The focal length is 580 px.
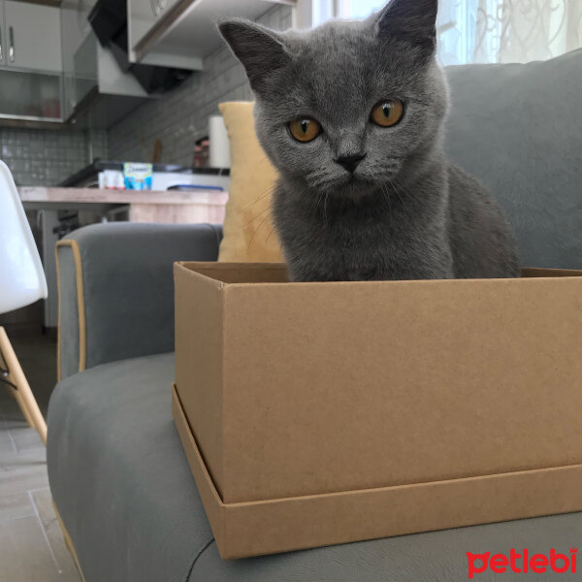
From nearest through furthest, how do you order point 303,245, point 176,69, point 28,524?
point 303,245
point 28,524
point 176,69

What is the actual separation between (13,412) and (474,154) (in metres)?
1.95

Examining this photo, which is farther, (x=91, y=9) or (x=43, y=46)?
(x=43, y=46)

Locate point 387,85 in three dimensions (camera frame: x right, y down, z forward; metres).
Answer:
(0.10, -0.22, 0.61)

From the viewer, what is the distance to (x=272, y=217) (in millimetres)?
807

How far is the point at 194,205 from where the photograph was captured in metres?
2.31

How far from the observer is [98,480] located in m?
0.75

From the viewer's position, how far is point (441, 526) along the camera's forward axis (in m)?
0.50

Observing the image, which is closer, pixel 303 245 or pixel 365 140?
pixel 365 140

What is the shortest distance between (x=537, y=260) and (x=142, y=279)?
70 centimetres

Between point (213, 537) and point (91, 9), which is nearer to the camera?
point (213, 537)

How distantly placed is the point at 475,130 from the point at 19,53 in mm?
4493

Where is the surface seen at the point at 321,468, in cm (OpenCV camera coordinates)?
(2, 14, 46)

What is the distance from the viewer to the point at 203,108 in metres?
3.22

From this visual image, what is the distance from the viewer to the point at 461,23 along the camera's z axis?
5.38 ft

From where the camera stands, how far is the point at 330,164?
0.61 meters

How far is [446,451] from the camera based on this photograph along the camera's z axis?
49 cm

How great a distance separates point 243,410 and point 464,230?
459 millimetres

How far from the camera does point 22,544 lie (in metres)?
1.28

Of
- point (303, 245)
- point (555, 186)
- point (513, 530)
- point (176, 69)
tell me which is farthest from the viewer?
point (176, 69)

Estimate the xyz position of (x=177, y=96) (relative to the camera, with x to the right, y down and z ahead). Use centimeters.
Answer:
(-71, -121, 359)

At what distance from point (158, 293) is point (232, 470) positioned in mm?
720

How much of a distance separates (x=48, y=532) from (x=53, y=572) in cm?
17
